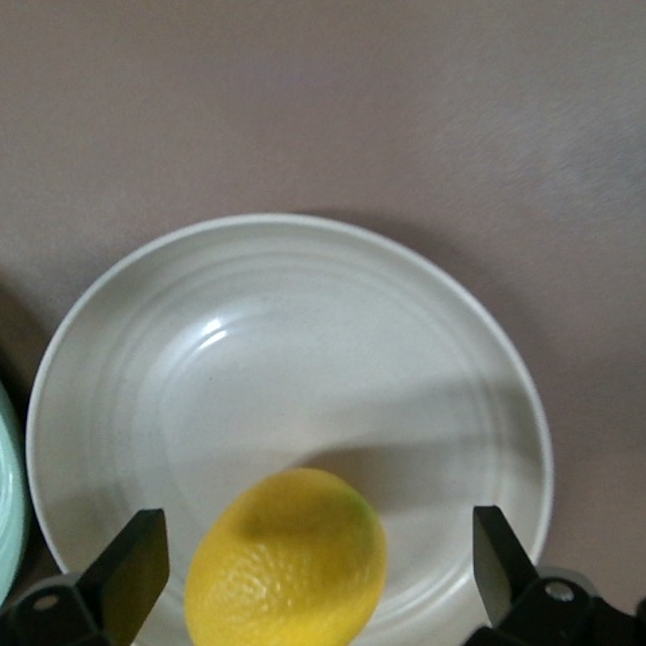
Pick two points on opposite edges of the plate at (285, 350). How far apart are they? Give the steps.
Real size ≈ 18.7 cm
Opposite edges: (27, 429), (547, 429)
Apparent size = 547 - 27 = 520 px
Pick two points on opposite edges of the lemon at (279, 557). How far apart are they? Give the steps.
Real size ≈ 6.4 cm
Opposite edges: (194, 557), (386, 557)
Apparent size = 386 - 194 = 192 px
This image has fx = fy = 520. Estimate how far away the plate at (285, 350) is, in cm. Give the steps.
Distance = focal length · real size / apparent size = 520 · 18.7 / 520 = 18.7 cm
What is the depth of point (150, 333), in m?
0.198
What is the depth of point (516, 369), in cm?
18.6
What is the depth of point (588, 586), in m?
0.108
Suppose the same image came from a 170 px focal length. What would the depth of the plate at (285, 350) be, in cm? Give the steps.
Distance = focal length · real size / apparent size = 170 · 18.7 / 520 = 6.1 cm
